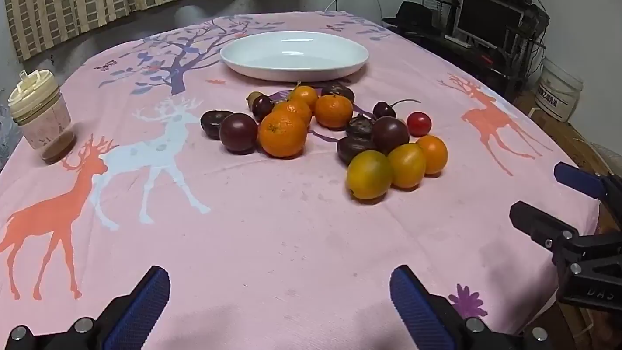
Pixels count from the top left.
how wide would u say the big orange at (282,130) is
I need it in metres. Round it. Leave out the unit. 0.04
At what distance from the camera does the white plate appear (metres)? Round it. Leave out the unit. 0.47
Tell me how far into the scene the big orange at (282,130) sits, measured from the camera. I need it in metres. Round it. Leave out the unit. 0.24
